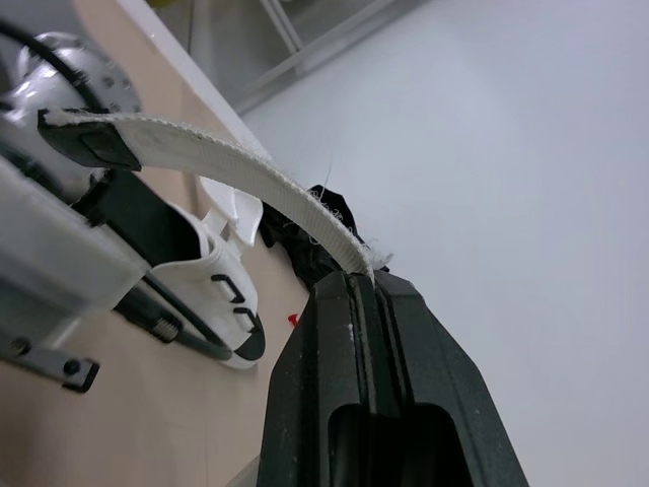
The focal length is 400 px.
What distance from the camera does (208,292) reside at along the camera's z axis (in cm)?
30.4

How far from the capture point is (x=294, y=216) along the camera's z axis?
0.259 ft

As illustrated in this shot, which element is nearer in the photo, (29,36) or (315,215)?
(315,215)

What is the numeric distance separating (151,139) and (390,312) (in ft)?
0.18

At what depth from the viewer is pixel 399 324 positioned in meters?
0.07

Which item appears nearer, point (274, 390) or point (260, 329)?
point (274, 390)

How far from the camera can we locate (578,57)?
813mm

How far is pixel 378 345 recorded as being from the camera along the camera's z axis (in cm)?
6.6

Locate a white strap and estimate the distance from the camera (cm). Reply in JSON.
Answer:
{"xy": [224, 168], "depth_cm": 7.6}

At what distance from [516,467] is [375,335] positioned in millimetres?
27

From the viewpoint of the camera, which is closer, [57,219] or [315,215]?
[315,215]

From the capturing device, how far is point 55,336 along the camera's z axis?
13.0 centimetres

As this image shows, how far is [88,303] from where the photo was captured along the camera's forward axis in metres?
0.13

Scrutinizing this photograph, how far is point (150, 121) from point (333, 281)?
4.6 cm

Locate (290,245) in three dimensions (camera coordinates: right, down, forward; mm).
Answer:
(-61, 0, 656)

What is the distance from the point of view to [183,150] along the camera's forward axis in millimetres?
76

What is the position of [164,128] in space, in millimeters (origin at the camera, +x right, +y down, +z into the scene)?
(-30, -22, 73)
